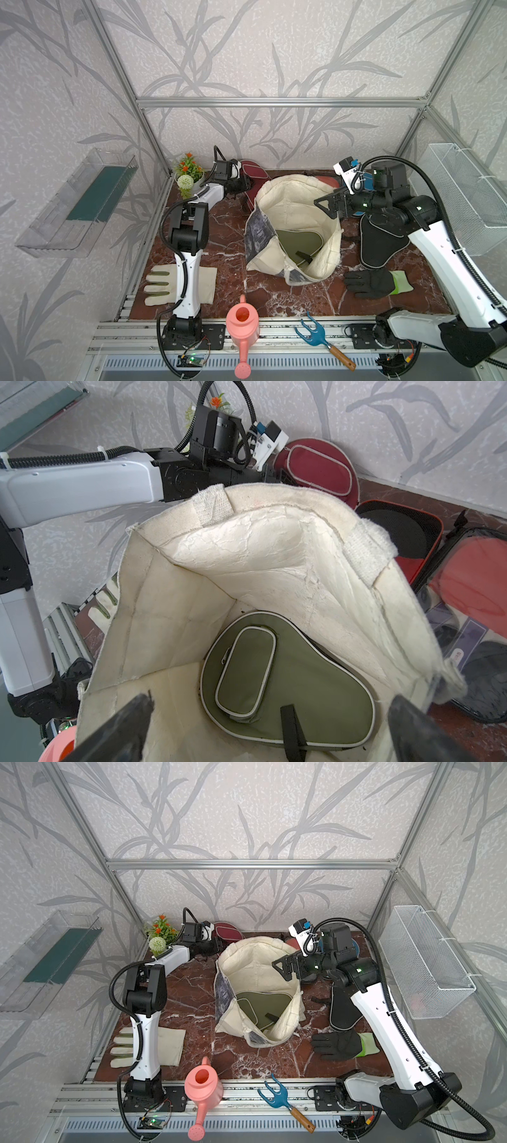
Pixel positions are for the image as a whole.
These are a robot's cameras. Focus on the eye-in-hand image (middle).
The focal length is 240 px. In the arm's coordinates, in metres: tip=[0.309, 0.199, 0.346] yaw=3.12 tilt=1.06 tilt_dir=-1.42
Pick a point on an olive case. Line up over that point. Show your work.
Olive case: pixel (302, 686)
Spot straight below the gripper: (329, 726)
Gap right in the image ≈ -0.037 m
Gap up in the image ≈ 0.052 m
Image right, in the arm's axes = (cos(yaw), sin(yaw)) = (cos(3.12), sin(3.12)) = (-1.000, 0.022)
Image up, in the arm's axes = (-sin(yaw), cos(yaw)) = (-0.022, -1.000)
Move = gap right · image right + gap up · image up = -0.037 · (-1.000, 0.022) + 0.052 · (-0.022, -1.000) = (0.036, -0.053) m
Target = tip + move = (0.309, 0.199) + (0.036, -0.053) = (0.345, 0.146) m
Length of the move = √(0.036² + (-0.053)²) = 0.064 m
Lined up to begin with (within 0.02 m)? 0.064 ≥ 0.02, so no
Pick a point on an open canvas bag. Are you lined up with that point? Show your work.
Open canvas bag: pixel (156, 594)
Spot straight below the gripper: (329, 726)
Gap right in the image ≈ -0.176 m
Gap up in the image ≈ 0.123 m
Image right, in the arm's axes = (cos(yaw), sin(yaw)) = (cos(3.12), sin(3.12)) = (-1.000, 0.022)
Image up, in the arm's axes = (-sin(yaw), cos(yaw)) = (-0.022, -1.000)
Move = gap right · image right + gap up · image up = -0.176 · (-1.000, 0.022) + 0.123 · (-0.022, -1.000) = (0.173, -0.127) m
Target = tip + move = (0.309, 0.199) + (0.173, -0.127) = (0.482, 0.072) m
Length of the move = √(0.173² + (-0.127)²) = 0.215 m
Lined up (within 0.02 m)? 0.215 ≥ 0.02, so no
